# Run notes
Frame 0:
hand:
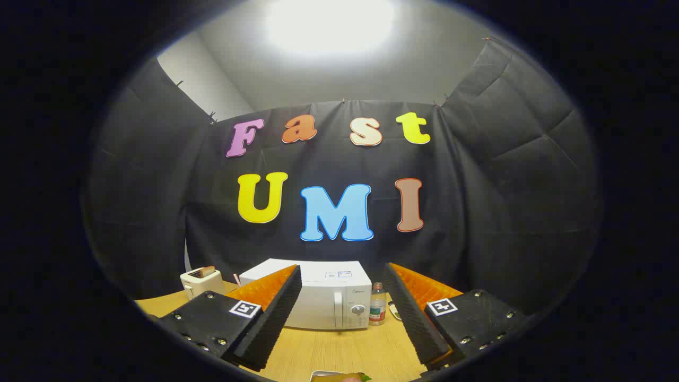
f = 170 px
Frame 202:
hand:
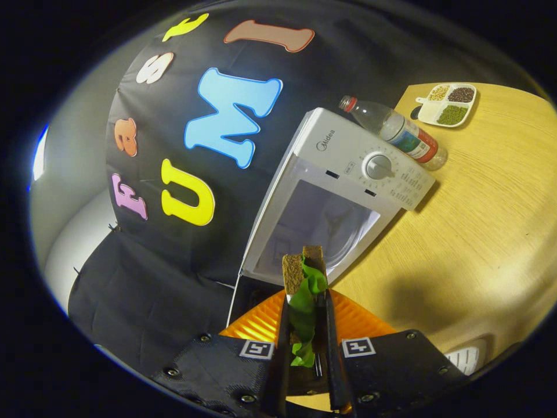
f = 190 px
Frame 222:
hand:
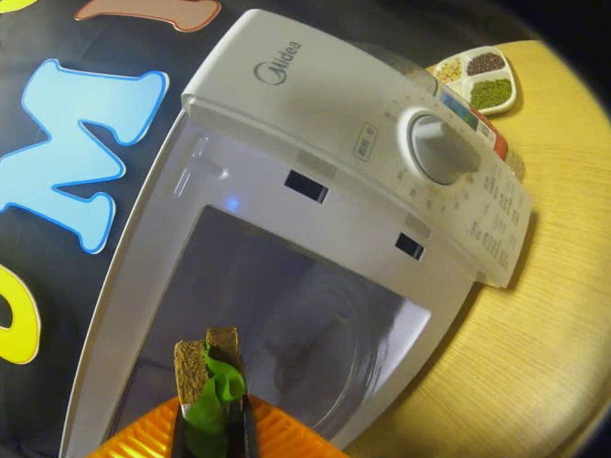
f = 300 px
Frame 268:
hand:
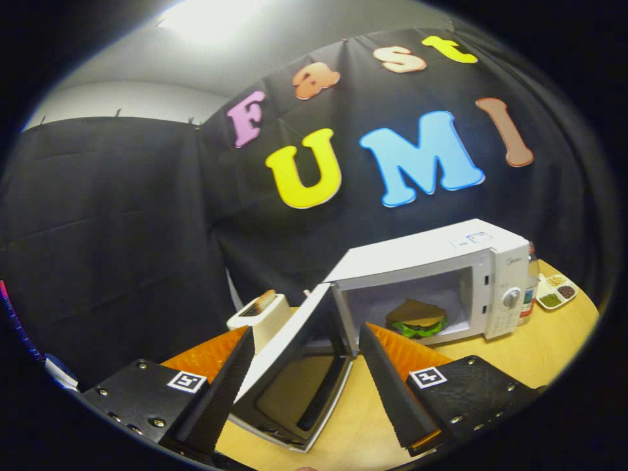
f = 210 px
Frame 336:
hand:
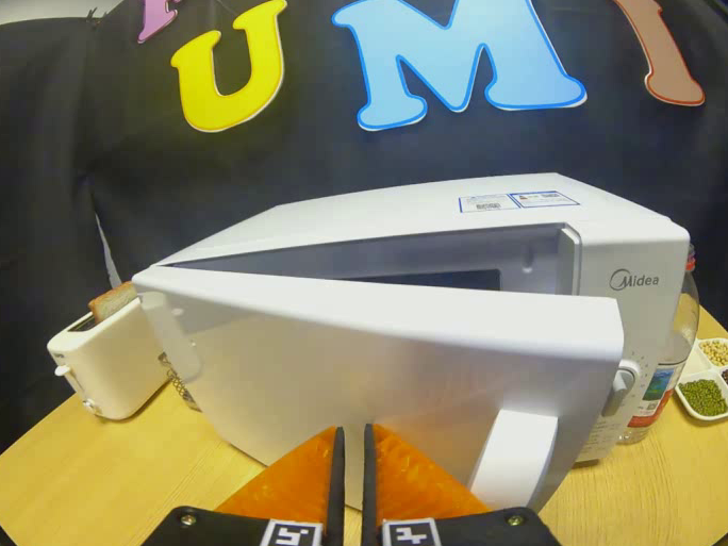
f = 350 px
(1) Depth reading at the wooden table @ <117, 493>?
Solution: 0.248 meters.
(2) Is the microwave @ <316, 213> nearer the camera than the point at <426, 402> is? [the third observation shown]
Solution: Yes.
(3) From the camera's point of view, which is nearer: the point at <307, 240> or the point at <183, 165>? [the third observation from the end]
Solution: The point at <183, 165>.
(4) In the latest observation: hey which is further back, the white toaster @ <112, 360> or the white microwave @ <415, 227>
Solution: The white toaster.
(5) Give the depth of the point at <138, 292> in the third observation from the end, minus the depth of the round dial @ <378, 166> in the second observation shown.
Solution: -0.094 meters.
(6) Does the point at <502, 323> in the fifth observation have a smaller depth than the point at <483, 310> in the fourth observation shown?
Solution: Yes.
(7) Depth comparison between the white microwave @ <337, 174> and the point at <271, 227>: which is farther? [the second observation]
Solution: The point at <271, 227>.
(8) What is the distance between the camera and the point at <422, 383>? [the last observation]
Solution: 0.114 meters.
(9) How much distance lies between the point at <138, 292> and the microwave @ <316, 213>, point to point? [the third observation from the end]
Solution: 0.095 meters.
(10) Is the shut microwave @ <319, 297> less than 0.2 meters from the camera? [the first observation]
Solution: No.
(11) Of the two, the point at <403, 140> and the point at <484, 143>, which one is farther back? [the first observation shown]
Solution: The point at <403, 140>.
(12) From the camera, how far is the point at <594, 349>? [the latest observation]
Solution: 0.080 meters.
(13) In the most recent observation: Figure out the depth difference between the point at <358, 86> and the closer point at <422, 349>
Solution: 0.373 meters.
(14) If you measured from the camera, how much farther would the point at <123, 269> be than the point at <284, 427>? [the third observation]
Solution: 0.026 meters.
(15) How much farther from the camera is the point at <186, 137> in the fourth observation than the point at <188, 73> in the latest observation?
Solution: 0.391 meters.
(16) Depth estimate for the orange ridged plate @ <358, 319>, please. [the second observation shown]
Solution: 0.082 meters.
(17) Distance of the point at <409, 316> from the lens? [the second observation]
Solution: 0.187 meters.
